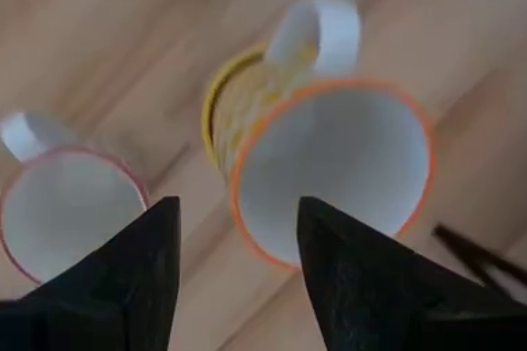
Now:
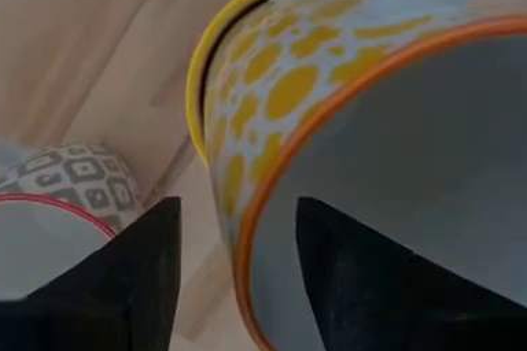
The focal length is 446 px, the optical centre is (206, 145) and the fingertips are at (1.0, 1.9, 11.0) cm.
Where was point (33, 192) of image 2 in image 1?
[95, 152]
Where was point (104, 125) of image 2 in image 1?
[130, 123]
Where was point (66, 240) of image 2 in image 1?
[109, 192]
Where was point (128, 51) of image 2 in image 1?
[156, 73]
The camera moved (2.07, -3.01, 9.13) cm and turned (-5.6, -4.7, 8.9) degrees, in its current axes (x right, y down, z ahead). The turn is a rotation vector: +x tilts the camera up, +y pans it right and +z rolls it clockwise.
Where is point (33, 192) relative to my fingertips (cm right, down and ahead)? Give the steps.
In image 1: (95, 152)
Lens distortion: small
Corrected for the turn = (95, 152) rotated by (5.6, 4.7, -8.9) degrees = (132, 123)
Parallax in x = 132 - 33 = 99 px
Pixels from centre = 132 - 206 = -74 px
Depth = (focal length * move right - pixels from centre * move ahead) / parallax = (446 * 2.07 - (-74) * 9.13) / 99 = (923.22 - (-675.62)) / 99 = 1598.84 / 99 = 16.1 cm
Right of the camera = (x - centre x) * depth / focal length = (33 - 206) * 16.1 / 446 = -6.2 cm
Down from the camera = (y - centre y) * depth / focal length = (192 - 145) * 16.1 / 446 = 1.7 cm
Offset = (right, down, depth) - fingertips = (-6.2, 1.7, 16.1) - (1.0, 1.9, 11.0) = (-7.2, -0.2, 5.1) cm
Is that point where the fingertips would close? no
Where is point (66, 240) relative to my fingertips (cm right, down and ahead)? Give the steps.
In image 1: (109, 192)
Lens distortion: small
Corrected for the turn = (109, 192) rotated by (5.6, 4.7, -8.9) degrees = (152, 159)
Parallax in x = 152 - 66 = 86 px
Pixels from centre = 152 - 206 = -54 px
Depth = (focal length * move right - pixels from centre * move ahead) / parallax = (446 * 2.07 - (-54) * 9.13) / 86 = (923.22 - (-493.02)) / 86 = 1416.24 / 86 = 16.5 cm
Right of the camera = (x - centre x) * depth / focal length = (66 - 206) * 16.5 / 446 = -5.2 cm
Down from the camera = (y - centre y) * depth / focal length = (240 - 145) * 16.5 / 446 = 3.5 cm
Offset = (right, down, depth) - fingertips = (-5.2, 3.5, 16.5) - (1.0, 1.9, 11.0) = (-6.2, 1.6, 5.5) cm
Is that point where the fingertips would close? no
